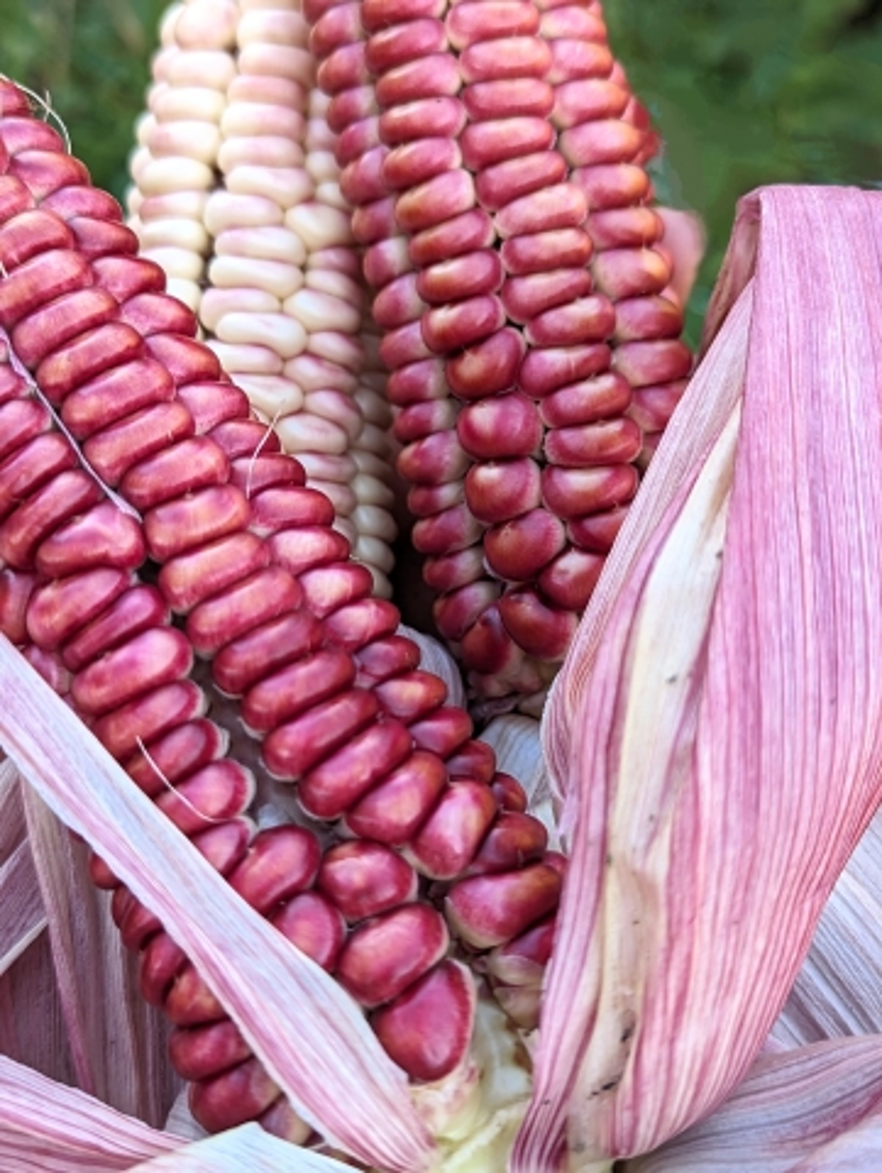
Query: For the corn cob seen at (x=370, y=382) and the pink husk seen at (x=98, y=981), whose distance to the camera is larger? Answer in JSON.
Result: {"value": "corn cob"}
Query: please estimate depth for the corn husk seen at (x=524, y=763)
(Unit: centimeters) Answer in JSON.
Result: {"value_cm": 24.9}
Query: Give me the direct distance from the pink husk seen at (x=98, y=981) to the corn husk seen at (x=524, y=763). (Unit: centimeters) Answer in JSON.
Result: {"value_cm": 5.4}
